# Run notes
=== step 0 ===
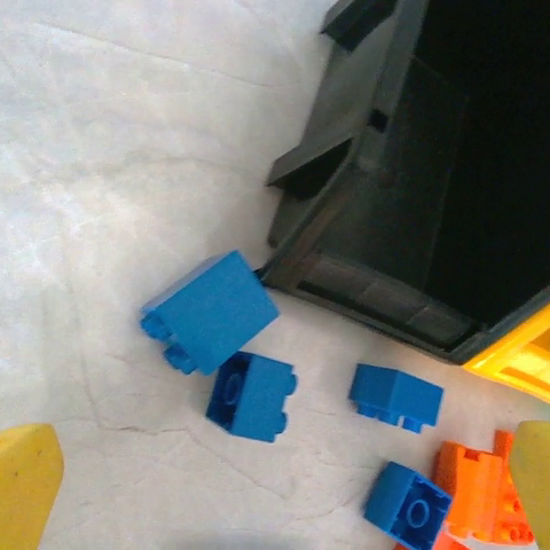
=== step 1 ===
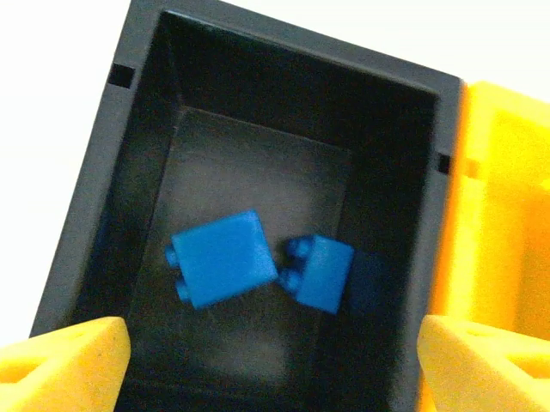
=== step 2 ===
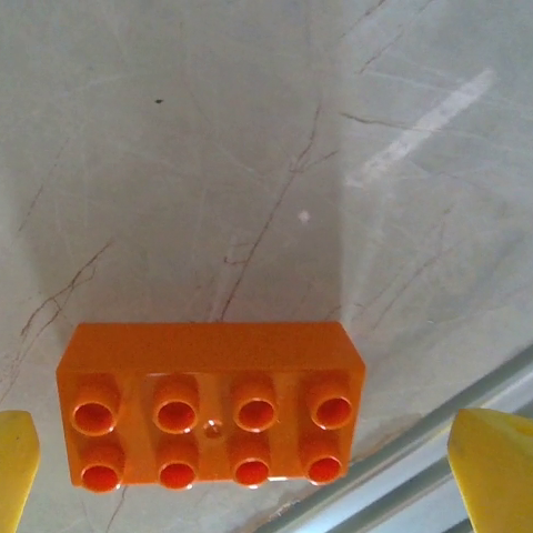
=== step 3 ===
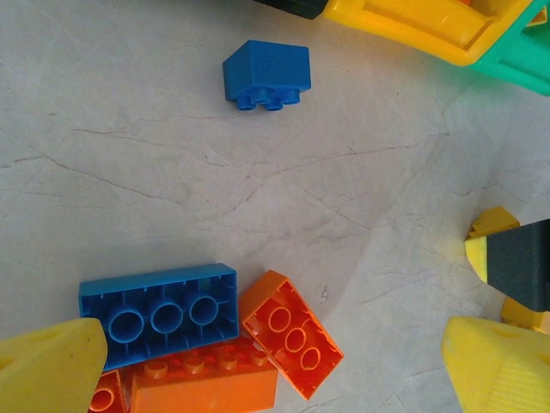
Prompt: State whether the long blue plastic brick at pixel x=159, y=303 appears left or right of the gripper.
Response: left

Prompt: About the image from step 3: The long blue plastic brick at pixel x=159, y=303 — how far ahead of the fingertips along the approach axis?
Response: 1.6 inches

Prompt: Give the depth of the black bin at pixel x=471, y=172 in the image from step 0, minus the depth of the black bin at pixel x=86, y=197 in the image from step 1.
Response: 6.3 inches

